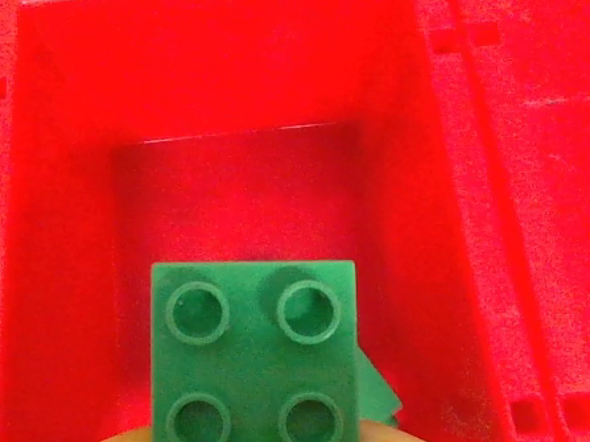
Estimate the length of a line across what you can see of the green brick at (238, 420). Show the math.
Real span ≈ 3.0 cm
Edge pixels: (152, 421), (360, 419)
Span in the image = sqrt((360 - 152)^2 + (421 - 419)^2) = 208 px
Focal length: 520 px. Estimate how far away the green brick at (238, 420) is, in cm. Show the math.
Distance from the camera = focal length * real span / span in the image = 520 * 3.0 / 208 = 7.5 cm
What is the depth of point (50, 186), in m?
0.14
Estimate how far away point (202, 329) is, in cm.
7.5
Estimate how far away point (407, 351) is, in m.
0.16
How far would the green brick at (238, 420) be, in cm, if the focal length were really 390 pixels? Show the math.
Distance from the camera = focal length * real span / span in the image = 390 * 3.0 / 208 = 5.6 cm
